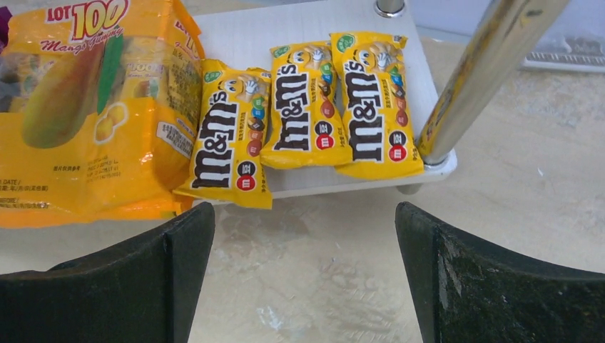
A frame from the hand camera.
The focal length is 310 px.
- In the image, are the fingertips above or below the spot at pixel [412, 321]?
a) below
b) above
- b
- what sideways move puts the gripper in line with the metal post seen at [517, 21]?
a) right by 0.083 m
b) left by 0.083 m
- a
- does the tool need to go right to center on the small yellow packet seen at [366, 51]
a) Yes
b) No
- a
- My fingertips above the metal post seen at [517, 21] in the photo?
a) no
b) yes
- a
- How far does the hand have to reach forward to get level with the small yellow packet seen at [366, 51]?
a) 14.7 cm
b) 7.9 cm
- a
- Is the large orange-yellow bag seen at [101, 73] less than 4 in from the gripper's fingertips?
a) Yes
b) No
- b
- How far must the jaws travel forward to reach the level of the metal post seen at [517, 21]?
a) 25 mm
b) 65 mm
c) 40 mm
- c
